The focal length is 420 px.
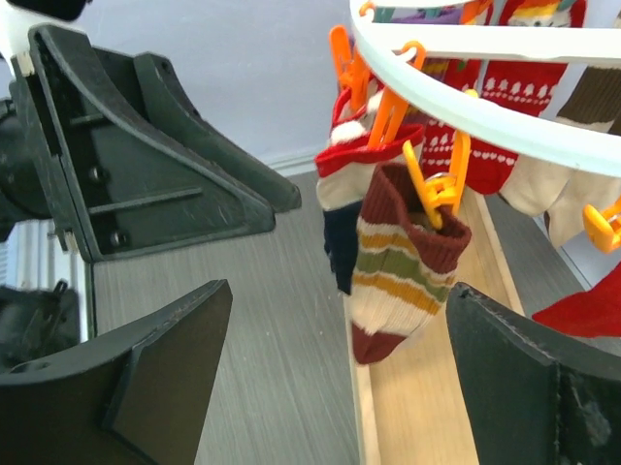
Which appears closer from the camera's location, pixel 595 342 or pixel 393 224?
pixel 393 224

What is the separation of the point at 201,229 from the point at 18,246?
1.978 ft

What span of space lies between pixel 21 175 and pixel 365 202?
175 mm

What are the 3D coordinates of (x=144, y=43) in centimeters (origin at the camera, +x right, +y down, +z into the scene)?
(-22.1, -25.3, 57.8)

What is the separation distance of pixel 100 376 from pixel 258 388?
50.1 centimetres

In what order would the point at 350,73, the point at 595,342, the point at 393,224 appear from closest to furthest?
the point at 393,224
the point at 350,73
the point at 595,342

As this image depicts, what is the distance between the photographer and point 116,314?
0.60m

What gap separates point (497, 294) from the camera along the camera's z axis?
1.936 feet

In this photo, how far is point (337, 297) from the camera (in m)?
0.61

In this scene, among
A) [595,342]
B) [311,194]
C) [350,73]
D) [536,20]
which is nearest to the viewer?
[350,73]

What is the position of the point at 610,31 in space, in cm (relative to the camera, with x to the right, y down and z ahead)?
(13.7, -9.2, 18.1)

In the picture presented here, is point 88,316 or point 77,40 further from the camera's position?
point 88,316

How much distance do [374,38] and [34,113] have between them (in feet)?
0.52

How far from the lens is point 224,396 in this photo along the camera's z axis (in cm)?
53.7

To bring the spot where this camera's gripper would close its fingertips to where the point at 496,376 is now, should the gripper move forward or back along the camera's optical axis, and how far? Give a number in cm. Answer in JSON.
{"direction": "back", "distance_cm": 5.1}

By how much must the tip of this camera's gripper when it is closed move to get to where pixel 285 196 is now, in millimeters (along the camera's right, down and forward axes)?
(-22, -40, 84)

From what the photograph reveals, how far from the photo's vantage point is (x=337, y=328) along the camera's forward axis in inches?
23.09

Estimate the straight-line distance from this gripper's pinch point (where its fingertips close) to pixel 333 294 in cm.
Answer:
47.0

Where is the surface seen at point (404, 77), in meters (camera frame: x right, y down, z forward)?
(0.042, -0.070, 0.187)

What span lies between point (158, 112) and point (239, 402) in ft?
1.33

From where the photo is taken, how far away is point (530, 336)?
0.09 m

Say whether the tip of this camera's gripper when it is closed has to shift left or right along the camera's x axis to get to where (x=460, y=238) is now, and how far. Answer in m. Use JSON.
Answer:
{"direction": "right", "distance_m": 0.073}

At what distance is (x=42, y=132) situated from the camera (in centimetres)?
18.5

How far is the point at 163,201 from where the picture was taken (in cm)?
19.3

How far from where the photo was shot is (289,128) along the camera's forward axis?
2.490 feet

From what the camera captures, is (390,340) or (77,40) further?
(390,340)
